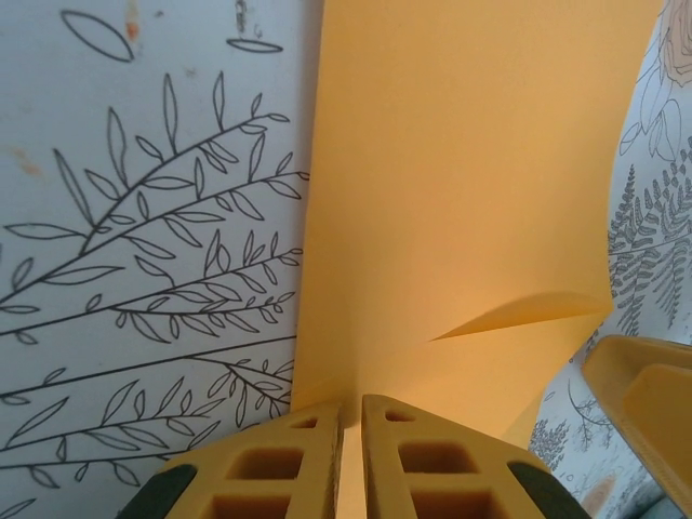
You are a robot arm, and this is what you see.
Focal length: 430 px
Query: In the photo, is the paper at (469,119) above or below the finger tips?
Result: above
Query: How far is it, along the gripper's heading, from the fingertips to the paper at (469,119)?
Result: 0.017 meters
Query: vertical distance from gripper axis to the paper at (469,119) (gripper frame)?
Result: up 0.061 meters
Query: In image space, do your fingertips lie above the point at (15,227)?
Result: no
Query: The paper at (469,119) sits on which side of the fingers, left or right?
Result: right
